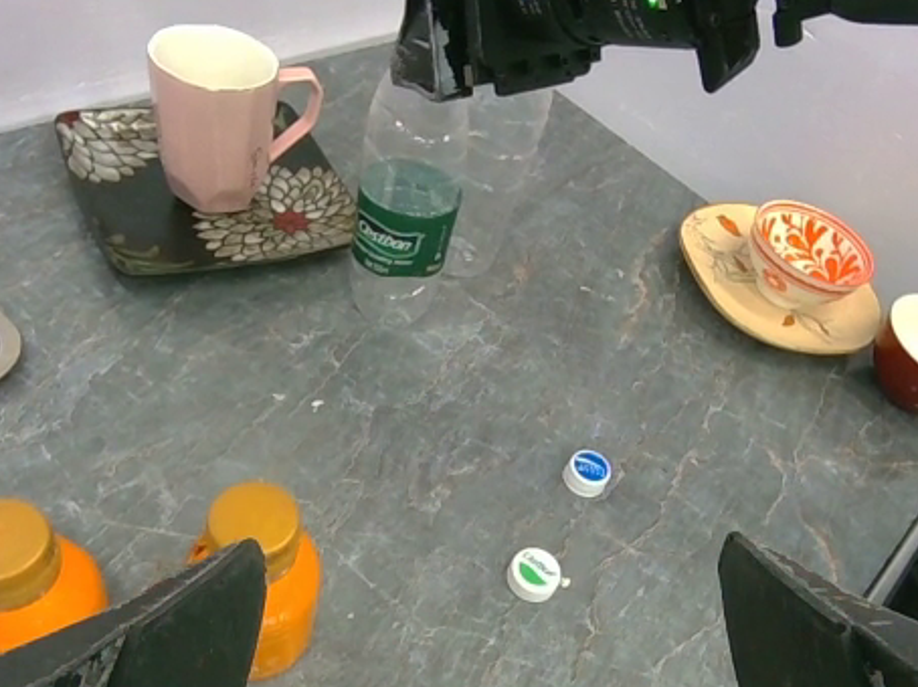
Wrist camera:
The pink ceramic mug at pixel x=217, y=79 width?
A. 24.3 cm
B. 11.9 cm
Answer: B. 11.9 cm
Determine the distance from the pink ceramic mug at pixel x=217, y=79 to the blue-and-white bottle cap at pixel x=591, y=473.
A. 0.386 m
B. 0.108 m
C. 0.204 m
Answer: A. 0.386 m
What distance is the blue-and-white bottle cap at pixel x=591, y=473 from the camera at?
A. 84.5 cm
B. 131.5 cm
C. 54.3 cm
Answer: C. 54.3 cm
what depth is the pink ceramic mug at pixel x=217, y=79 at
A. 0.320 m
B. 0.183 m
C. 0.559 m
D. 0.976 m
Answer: C. 0.559 m
